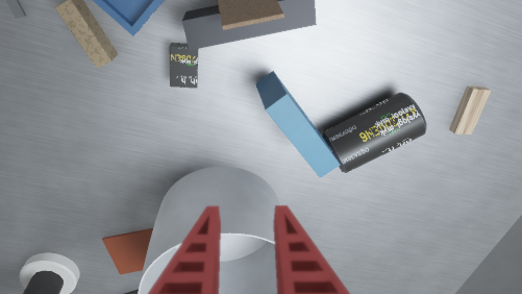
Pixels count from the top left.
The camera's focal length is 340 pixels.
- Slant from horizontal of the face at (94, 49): 1 degree
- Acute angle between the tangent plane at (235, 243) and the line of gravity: 90 degrees
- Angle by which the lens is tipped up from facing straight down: 30 degrees
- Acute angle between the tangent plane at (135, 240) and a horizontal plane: 0 degrees
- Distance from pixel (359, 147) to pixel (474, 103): 19 centimetres
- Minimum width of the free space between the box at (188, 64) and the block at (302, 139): 8 centimetres
